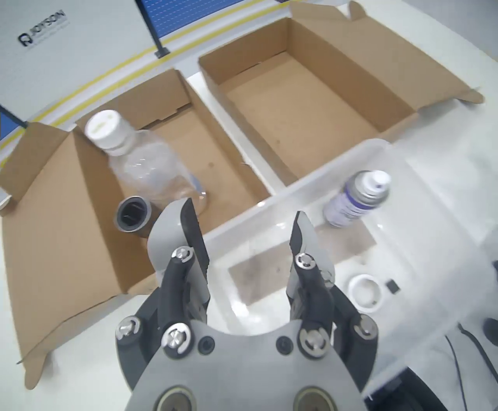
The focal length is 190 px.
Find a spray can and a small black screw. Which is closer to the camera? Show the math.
Spray can: at (365, 190), depth ≈ 19.0 cm
Small black screw: at (284, 343), depth ≈ 6.1 cm
Compare the depths: 6.1 < 19.0
Closer to the camera: small black screw
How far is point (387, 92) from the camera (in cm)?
27.4
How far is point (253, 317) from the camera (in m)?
0.253
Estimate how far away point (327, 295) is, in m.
0.077
